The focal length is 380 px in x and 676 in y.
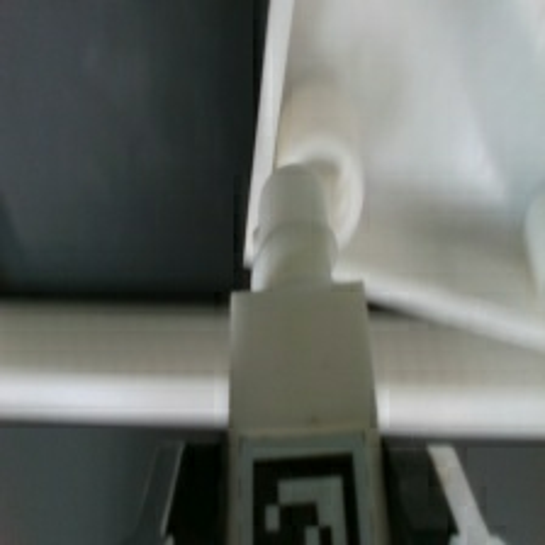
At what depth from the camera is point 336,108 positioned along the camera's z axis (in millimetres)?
133

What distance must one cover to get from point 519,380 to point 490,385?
1.4cm

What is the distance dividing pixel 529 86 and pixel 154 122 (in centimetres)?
14.7

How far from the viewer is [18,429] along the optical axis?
0.280m

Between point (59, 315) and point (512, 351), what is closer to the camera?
point (512, 351)

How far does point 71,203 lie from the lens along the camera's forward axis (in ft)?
0.618

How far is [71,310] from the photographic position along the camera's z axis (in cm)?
21.8

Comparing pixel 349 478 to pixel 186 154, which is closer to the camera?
pixel 349 478

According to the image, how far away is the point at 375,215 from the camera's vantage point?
16.5 cm

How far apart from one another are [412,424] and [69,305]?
19.1 centimetres

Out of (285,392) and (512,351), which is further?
(512,351)

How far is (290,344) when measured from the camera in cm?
7.7

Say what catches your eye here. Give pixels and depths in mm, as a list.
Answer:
- slab [426, 147]: 151 mm
- held leg [305, 366]: 75 mm

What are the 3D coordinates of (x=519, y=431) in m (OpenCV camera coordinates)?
(0.121, 0.046, 0.192)

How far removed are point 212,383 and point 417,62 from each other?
12.9 centimetres

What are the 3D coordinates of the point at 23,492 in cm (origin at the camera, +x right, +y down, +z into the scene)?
(-21.3, 10.6, 32.3)

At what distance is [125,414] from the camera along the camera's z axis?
0.205 meters

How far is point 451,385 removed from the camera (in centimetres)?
19.0
